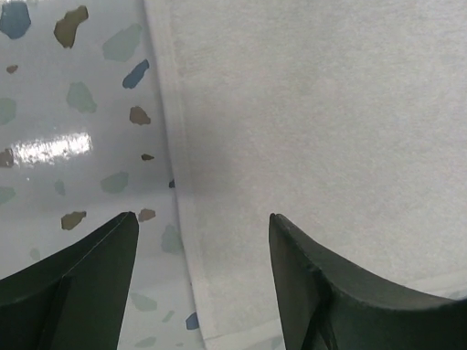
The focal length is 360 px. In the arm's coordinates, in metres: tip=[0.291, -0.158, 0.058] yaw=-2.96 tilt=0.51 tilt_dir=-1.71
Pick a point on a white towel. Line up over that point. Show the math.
White towel: pixel (334, 70)
Spot straight below the gripper: (190, 176)
Offset right in the image ≈ 0.076 m
Offset up in the image ≈ 0.054 m
Image right, in the arm's axes = (cos(yaw), sin(yaw)) = (cos(-2.96), sin(-2.96)) = (-0.984, -0.181)
Image up, in the arm's axes = (-sin(yaw), cos(yaw)) = (0.181, -0.984)
Move = offset right × image right + offset up × image up = 0.076 × (-0.984, -0.181) + 0.054 × (0.181, -0.984) = (-0.065, -0.067) m
Goal = tip + move = (0.291, -0.158) + (-0.065, -0.067) = (0.226, -0.225) m
Distance to move = √((-0.065)² + (-0.067)²) = 0.093 m
Lined up before the move (within 0.02 m)? 0.093 ≥ 0.02, so no
